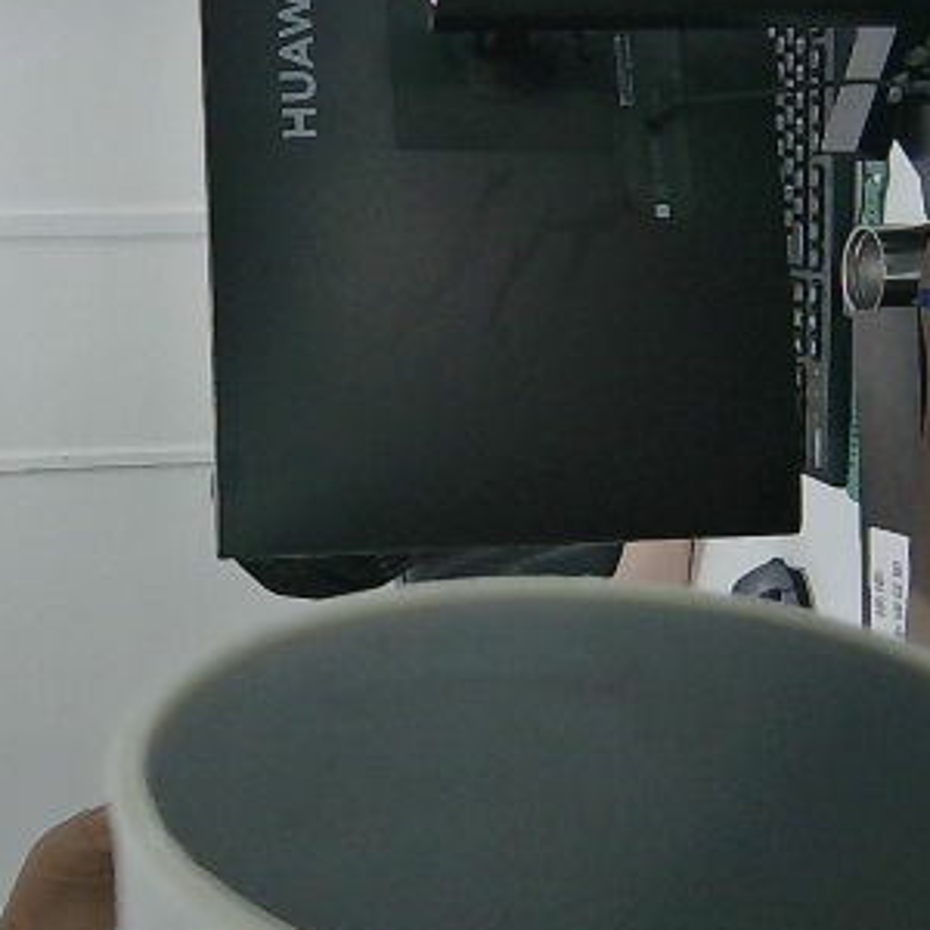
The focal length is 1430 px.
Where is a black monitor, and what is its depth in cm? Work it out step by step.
Position in the image: (506, 296)
Edges: (207, 98), (768, 80)
Span in the image = sqrt((768 - 207)^2 + (98 - 80)^2) = 561 px
Real span: about 31.0 cm
Distance = focal length * real span / span in the image = 1430 * 31.0 / 561 = 79.0 cm
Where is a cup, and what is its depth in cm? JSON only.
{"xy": [534, 854], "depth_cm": 16.9}
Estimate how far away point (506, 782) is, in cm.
16.9
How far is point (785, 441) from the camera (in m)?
0.78
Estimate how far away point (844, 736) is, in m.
0.16
